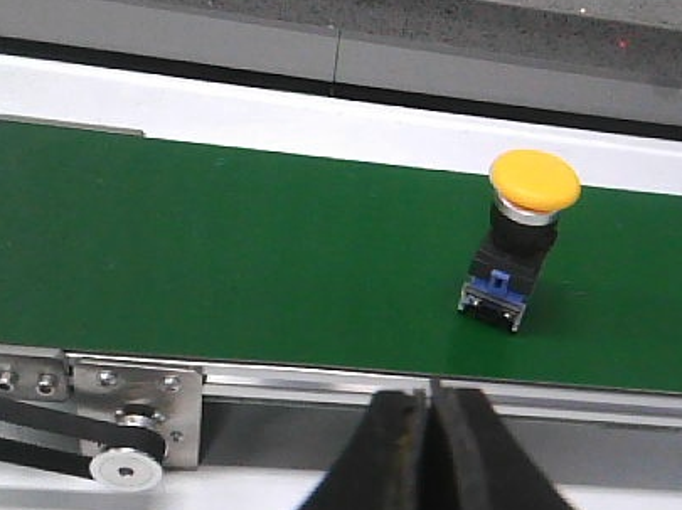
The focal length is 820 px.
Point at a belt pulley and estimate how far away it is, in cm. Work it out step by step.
Pixel: (123, 468)
Opposite edges: (92, 459), (158, 480)
Size in pixels = √((158 - 92)² + (480 - 459)²) = 69 px
True size ≈ 2.7 cm
Depth = focal length · true size / size in pixels = 820 · 2.7 / 69 = 32.1 cm
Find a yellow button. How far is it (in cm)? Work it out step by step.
Pixel: (534, 182)
Opposite edges: (490, 182), (580, 182)
Size in pixels = 580 - 490 = 90 px
True size ≈ 3.7 cm
Depth = focal length · true size / size in pixels = 820 · 3.7 / 90 = 33.7 cm
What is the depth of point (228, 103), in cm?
59.6
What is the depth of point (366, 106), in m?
0.627
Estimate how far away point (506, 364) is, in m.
0.359
